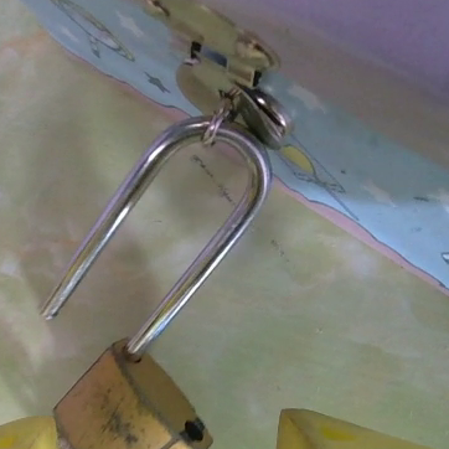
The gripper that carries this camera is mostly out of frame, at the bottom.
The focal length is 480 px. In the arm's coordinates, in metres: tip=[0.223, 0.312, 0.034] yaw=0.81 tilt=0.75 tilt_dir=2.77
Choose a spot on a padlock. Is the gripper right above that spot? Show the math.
Padlock: pixel (130, 427)
Where the gripper would land: (178, 432)
Offset right in the image ≈ -0.011 m
Offset up in the image ≈ 0.001 m
Image right, in the arm's axes = (cos(yaw), sin(yaw)) = (cos(0.81), sin(0.81)) = (0.689, 0.724)
Image up, in the arm's axes = (-sin(yaw), cos(yaw)) = (-0.724, 0.689)
Move = offset right × image right + offset up × image up = -0.011 × (0.689, 0.724) + 0.001 × (-0.724, 0.689) = (-0.008, -0.007) m
New position = tip + move = (0.223, 0.312) + (-0.008, -0.007) = (0.215, 0.305) m
Length of the move = √((-0.008)² + (-0.007)²) = 0.011 m
Lined up (within 0.02 m)? 0.011 < 0.02, so yes
